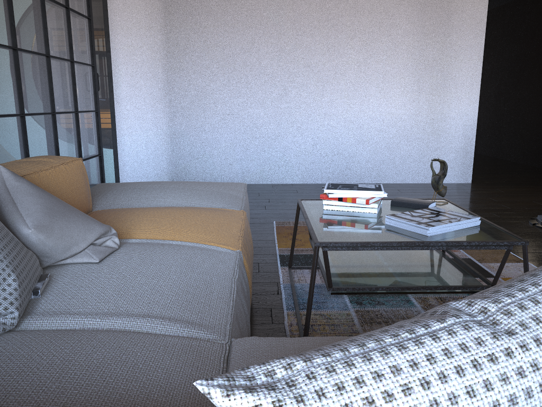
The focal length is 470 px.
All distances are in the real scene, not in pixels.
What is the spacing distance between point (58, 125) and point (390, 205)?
7.80 feet

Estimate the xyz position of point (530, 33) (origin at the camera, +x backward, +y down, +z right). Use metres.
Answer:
(-6.76, -2.49, 3.73)

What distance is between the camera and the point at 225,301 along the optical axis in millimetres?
1267

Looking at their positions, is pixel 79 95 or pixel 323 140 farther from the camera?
pixel 323 140

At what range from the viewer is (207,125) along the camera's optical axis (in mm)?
5106

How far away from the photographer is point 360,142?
5.18m

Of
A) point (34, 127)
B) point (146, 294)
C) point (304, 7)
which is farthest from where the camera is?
point (304, 7)

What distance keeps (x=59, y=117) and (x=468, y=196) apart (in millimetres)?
3665

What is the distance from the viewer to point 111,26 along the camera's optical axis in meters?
4.86

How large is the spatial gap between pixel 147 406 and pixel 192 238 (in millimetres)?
989

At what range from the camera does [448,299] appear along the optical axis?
2144 millimetres

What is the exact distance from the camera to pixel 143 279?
1278 mm

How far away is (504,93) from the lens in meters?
7.48

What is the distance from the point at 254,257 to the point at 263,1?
3192 millimetres

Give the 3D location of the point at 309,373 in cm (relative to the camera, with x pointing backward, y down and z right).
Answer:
(-35, 13, 3)

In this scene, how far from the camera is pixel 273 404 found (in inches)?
12.9

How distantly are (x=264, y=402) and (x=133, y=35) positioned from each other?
5.15 meters

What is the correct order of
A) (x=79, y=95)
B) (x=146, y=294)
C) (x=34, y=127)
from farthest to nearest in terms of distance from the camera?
(x=79, y=95) > (x=34, y=127) > (x=146, y=294)

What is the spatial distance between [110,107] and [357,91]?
2.66 m

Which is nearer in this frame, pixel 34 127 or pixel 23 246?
pixel 23 246

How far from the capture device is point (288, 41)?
4938 millimetres

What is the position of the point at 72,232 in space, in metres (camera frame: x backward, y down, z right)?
(-1.37, 0.08, -0.58)

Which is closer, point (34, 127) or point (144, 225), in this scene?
point (144, 225)
